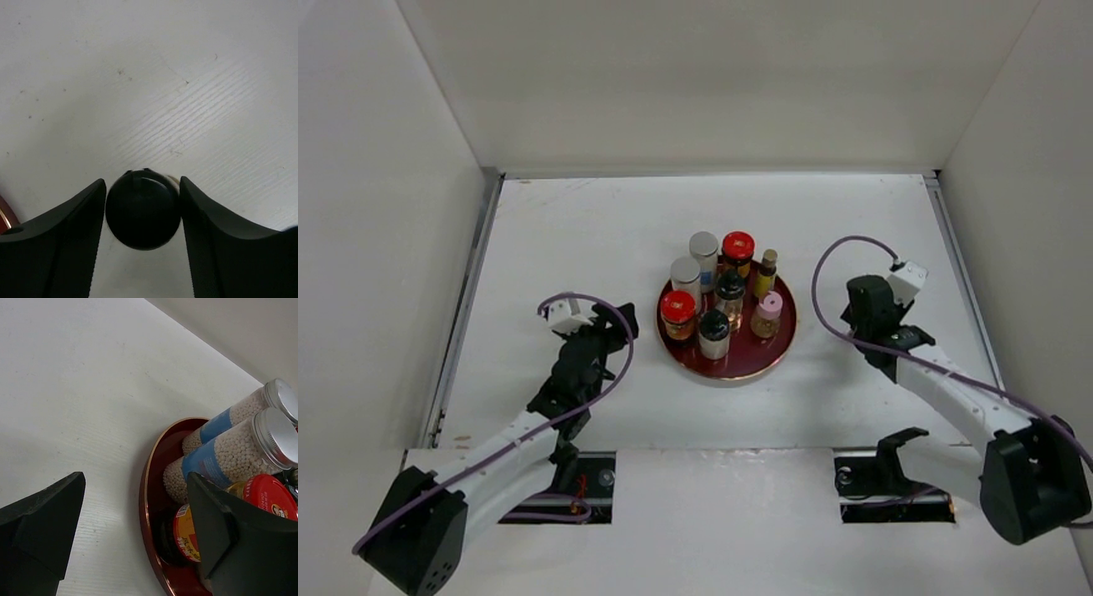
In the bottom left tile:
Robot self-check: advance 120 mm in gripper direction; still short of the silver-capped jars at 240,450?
no

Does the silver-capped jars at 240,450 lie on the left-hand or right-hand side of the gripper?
right

